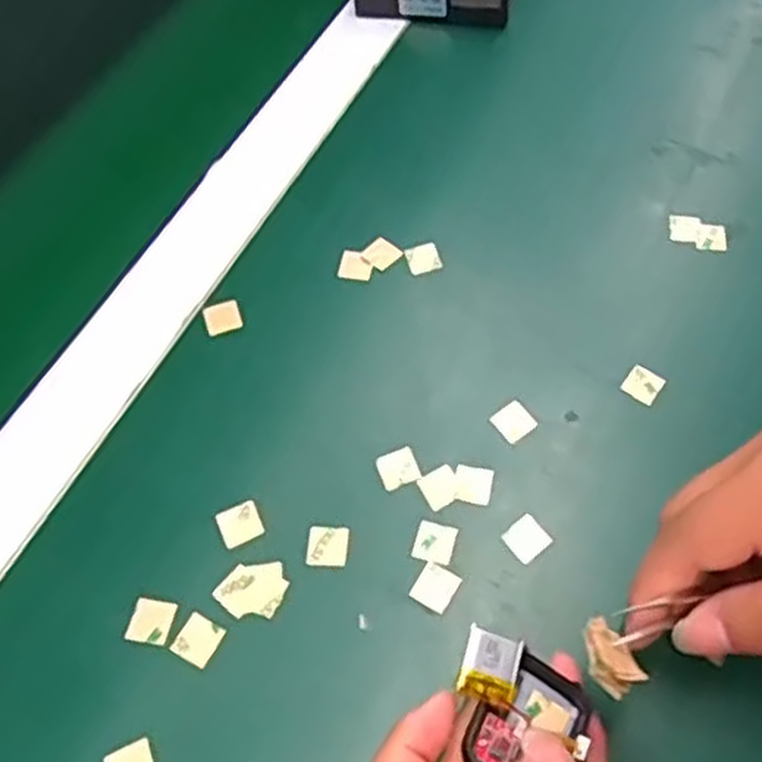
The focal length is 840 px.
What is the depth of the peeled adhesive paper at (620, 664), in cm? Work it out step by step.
Endpoints: (590, 619), (628, 694)
Actual size ≈ 2.8 cm
Size in the image = sqrt((628 - 590)^2 + (694 - 619)^2) = 84 px
Depth = focal length * actual size / size in the image = 840 * 2.8 / 84 = 28.0 cm
